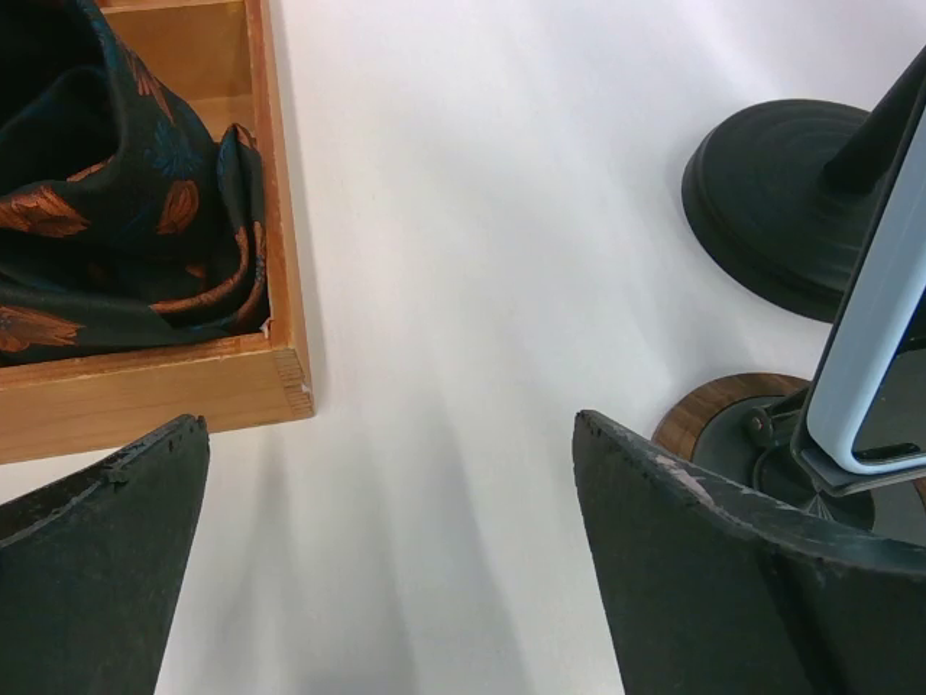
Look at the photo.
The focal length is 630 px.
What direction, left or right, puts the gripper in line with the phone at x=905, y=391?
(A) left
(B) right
B
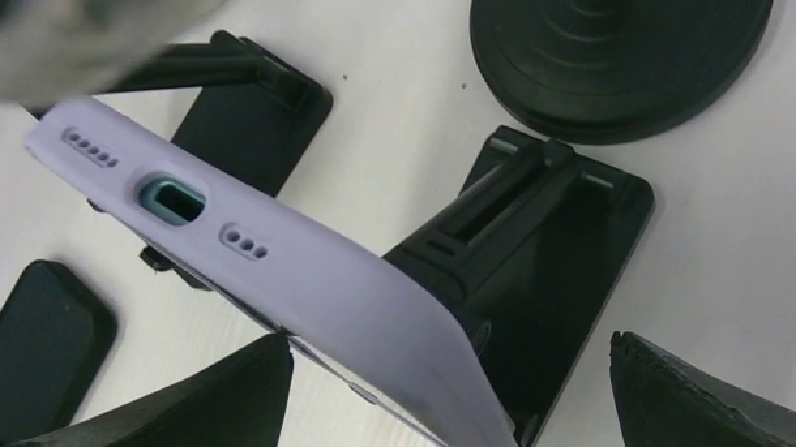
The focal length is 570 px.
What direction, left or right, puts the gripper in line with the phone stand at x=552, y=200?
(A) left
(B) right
B
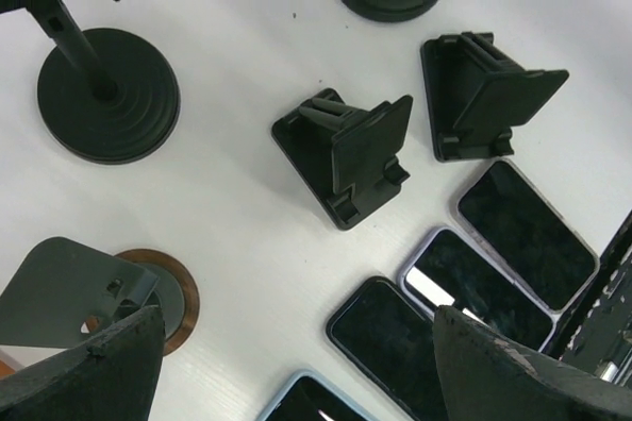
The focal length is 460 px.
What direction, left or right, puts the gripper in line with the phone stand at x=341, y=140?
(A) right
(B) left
A
